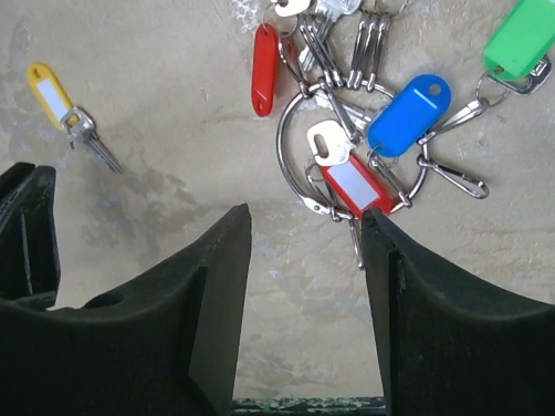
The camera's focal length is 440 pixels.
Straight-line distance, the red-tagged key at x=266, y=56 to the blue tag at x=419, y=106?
7.9 cm

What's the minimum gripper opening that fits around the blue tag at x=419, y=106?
2.2 cm

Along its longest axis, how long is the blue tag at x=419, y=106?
4.7 cm

